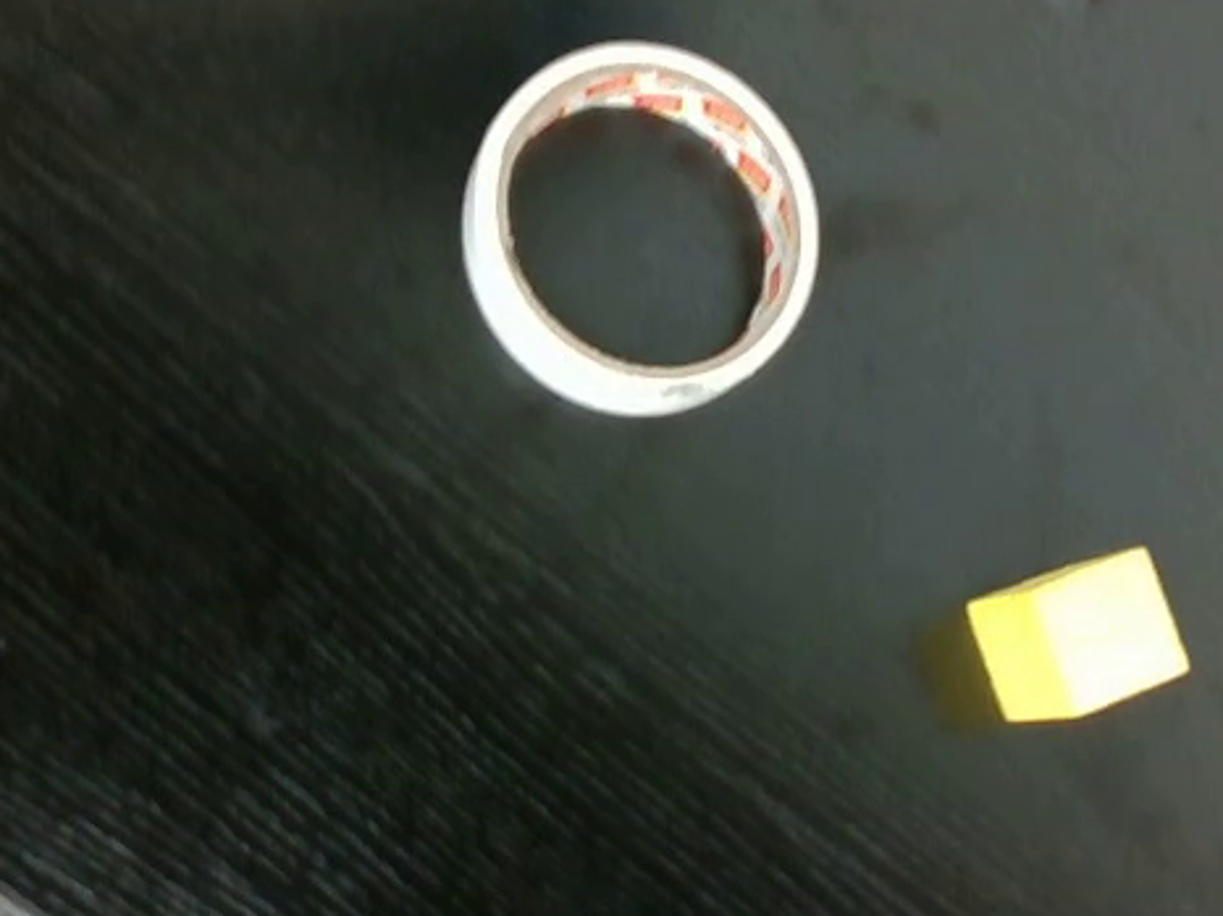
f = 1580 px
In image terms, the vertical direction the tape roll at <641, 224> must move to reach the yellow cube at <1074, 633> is down.
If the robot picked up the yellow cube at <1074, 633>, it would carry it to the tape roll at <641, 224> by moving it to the left in the frame.
